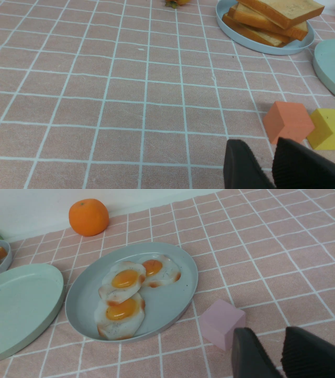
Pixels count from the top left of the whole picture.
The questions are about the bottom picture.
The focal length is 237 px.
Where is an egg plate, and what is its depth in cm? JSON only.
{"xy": [167, 299], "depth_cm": 31.0}
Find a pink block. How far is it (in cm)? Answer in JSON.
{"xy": [221, 323], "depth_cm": 22.2}
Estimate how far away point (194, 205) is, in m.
0.476
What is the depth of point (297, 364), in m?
0.102
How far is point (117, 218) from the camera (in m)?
0.508
